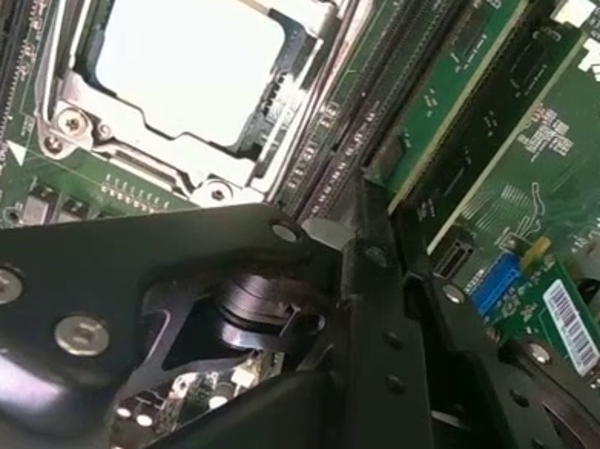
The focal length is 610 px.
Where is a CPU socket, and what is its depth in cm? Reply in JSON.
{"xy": [207, 31], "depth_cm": 15.9}
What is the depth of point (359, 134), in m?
0.176
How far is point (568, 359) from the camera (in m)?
0.146
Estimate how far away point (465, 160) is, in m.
0.160
